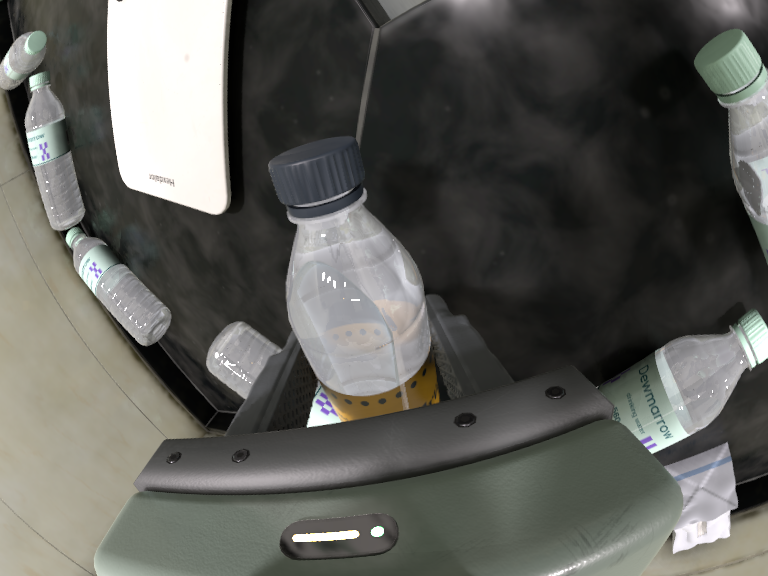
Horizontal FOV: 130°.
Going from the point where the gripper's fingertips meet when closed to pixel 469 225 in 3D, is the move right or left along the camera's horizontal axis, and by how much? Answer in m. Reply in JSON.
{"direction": "right", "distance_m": 0.057}

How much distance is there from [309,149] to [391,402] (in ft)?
0.35

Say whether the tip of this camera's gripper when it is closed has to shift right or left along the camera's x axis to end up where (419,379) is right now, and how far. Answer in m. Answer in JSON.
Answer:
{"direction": "right", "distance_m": 0.023}

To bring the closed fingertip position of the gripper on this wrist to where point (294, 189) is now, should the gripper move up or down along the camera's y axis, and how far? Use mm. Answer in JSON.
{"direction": "up", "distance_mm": 54}

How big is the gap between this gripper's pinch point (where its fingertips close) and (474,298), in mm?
76

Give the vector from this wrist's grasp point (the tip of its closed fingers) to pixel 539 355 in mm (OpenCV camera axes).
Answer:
(119, 26, 37)

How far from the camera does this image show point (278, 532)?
43mm

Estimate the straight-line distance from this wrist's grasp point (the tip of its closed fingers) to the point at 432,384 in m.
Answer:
0.05

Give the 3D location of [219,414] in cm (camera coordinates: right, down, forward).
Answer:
(-29.7, 22.8, 53.1)

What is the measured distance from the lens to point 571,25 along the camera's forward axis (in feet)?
0.35

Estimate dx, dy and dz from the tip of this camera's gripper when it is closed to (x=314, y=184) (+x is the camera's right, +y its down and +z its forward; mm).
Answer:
(-14, -55, -85)

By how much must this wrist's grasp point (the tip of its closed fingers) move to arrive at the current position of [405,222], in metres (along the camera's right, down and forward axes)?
(0.021, -0.063, 0.020)

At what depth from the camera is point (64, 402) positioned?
32.9 centimetres

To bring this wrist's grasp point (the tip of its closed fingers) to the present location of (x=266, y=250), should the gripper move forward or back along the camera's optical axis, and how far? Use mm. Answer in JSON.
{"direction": "forward", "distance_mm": 78}

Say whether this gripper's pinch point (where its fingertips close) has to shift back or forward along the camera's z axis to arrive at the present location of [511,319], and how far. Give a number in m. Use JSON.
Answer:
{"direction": "forward", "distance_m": 0.030}

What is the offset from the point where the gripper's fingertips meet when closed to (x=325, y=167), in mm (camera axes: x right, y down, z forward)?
(-10, -59, -86)

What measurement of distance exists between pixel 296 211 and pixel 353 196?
2.0 cm

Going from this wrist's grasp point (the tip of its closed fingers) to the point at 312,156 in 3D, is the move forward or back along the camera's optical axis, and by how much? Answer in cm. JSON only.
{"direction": "back", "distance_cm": 8.8}

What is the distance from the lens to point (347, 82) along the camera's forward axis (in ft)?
0.54
